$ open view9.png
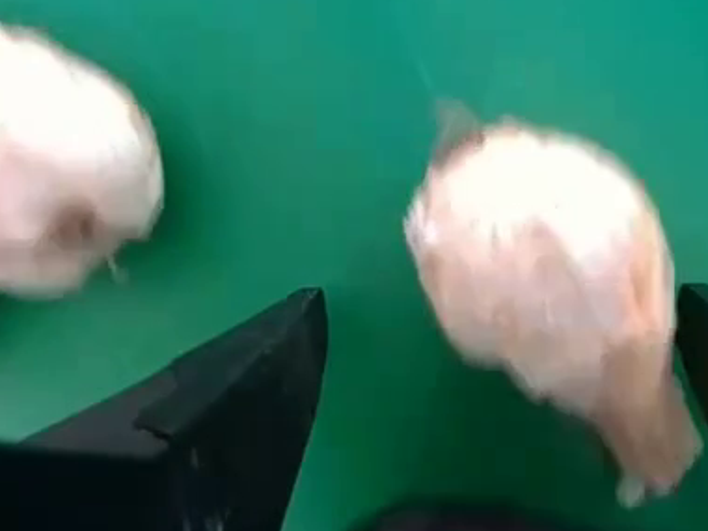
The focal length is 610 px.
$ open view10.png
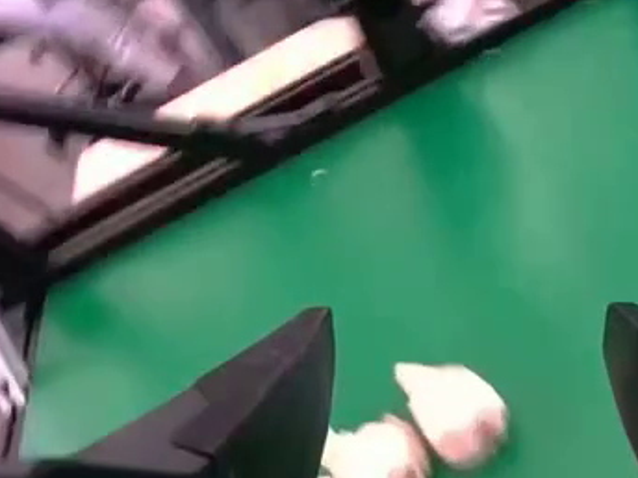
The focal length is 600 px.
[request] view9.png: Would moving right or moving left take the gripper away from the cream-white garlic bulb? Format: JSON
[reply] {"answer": "right"}
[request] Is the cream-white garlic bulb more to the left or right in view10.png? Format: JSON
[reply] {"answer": "right"}
